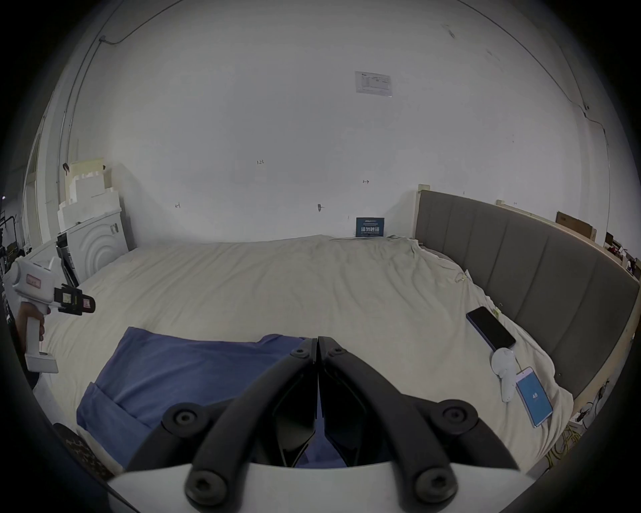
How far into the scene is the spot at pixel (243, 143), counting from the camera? 92.7 cm.
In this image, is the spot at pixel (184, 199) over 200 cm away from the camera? No.
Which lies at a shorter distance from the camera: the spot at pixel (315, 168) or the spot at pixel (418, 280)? The spot at pixel (418, 280).
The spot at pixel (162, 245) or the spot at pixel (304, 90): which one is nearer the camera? The spot at pixel (304, 90).
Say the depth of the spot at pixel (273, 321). 46.2 cm.
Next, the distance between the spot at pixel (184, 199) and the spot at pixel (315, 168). 90.3 cm.
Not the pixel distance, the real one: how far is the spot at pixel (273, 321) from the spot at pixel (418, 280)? 49.1 cm.
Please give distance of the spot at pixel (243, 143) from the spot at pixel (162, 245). 93.7 cm.
